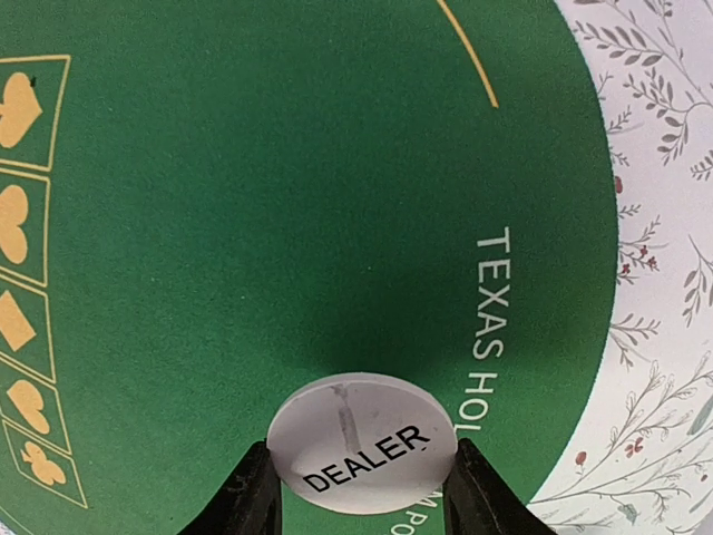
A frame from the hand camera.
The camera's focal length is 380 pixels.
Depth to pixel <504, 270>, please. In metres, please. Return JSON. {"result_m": 0.110}
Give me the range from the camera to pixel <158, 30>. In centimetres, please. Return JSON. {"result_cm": 9.3}
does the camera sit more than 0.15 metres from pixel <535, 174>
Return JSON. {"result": false}
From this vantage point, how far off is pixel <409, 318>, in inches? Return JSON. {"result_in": 4.5}
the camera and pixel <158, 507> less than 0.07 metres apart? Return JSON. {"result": false}
